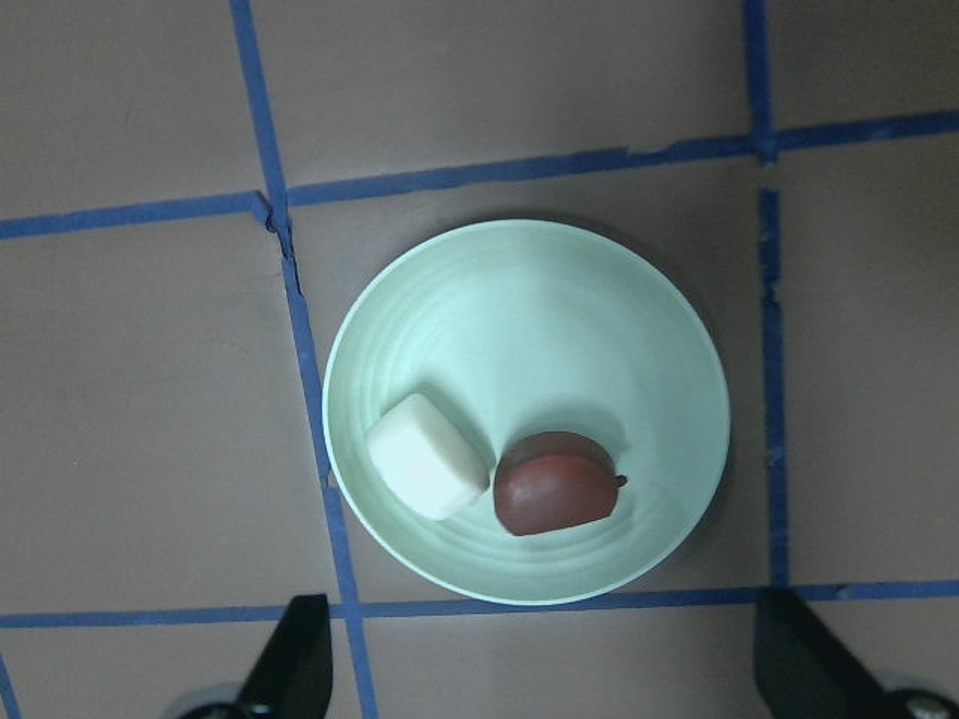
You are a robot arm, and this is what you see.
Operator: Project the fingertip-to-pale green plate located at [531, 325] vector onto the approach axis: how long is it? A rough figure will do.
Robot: About 20 cm
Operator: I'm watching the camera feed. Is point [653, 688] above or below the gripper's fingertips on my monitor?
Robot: Below
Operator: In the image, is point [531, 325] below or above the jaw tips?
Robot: Above
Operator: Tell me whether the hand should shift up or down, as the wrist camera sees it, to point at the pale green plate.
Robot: Up
